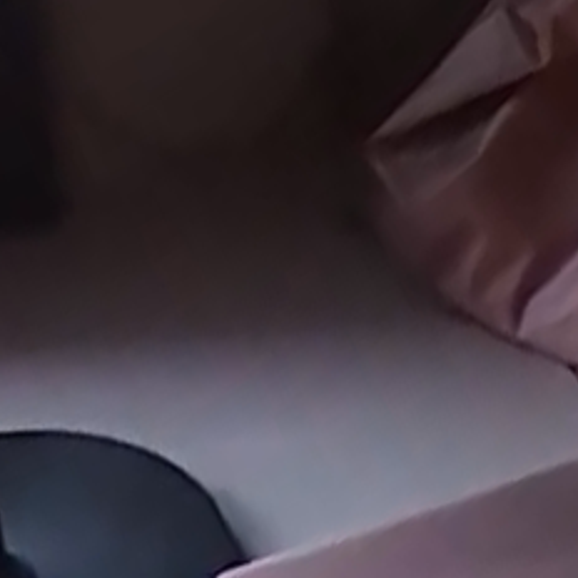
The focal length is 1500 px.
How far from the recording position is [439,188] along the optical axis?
156.0 centimetres

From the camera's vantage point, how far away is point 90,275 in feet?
6.064

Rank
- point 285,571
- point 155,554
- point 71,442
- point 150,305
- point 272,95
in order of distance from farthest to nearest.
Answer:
1. point 150,305
2. point 272,95
3. point 71,442
4. point 155,554
5. point 285,571

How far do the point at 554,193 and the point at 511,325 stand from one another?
0.150 m

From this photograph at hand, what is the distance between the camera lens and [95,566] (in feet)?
4.592

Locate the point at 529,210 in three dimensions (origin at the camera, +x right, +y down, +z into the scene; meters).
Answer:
(0.248, -0.081, 1.534)

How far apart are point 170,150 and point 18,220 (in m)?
0.189

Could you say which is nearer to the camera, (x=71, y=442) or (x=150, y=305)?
(x=71, y=442)

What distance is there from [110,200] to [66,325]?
18.0 cm

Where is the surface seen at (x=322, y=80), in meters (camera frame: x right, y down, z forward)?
(0.040, -0.250, 1.795)

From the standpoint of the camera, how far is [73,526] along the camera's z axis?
144.0cm

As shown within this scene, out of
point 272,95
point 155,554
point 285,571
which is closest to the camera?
point 285,571

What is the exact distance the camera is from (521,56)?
1.503 meters

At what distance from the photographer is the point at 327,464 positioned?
1.560 meters

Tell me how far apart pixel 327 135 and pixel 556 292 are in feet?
1.409

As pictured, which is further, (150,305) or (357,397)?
(150,305)

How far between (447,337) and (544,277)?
0.420ft

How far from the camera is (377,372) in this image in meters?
1.589

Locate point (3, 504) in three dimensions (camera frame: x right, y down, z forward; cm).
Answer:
(-27.0, 20.4, 147.9)

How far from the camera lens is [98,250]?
1.832 m

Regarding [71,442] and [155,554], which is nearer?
[155,554]

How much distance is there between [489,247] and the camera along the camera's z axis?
1570mm

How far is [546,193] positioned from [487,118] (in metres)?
0.098
